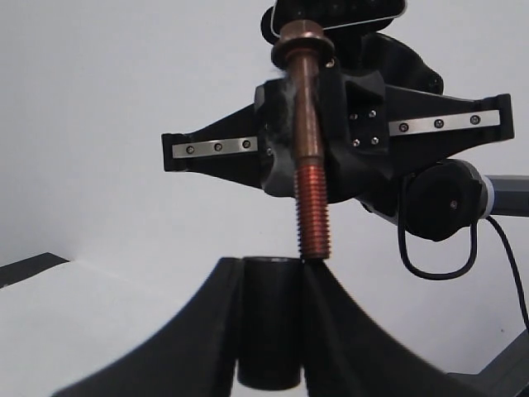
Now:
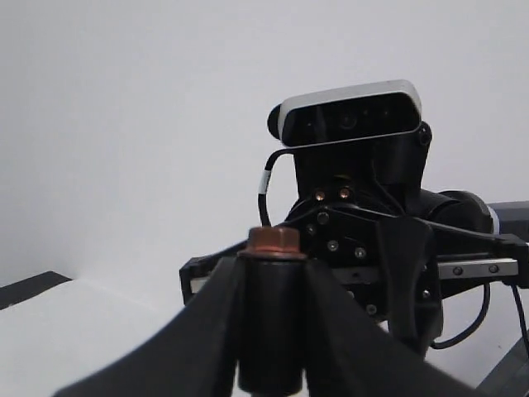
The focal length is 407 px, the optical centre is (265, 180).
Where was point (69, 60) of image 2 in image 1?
[63, 37]
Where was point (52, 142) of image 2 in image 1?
[47, 122]
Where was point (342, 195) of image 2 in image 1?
moved
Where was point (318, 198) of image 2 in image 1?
moved
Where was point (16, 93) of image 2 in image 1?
[10, 71]
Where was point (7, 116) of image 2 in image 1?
[1, 95]
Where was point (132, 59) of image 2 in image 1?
[127, 35]
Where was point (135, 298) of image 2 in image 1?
[133, 280]
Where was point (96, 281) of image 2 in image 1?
[93, 263]
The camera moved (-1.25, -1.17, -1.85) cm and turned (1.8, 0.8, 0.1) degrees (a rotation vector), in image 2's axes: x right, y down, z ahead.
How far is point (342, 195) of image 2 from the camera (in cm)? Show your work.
Same point in image 1: it moved, so can't triangulate
Depth ≈ 21.4 cm
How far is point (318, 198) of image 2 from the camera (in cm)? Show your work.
Same point in image 1: it moved, so can't triangulate
Depth ≈ 21.4 cm
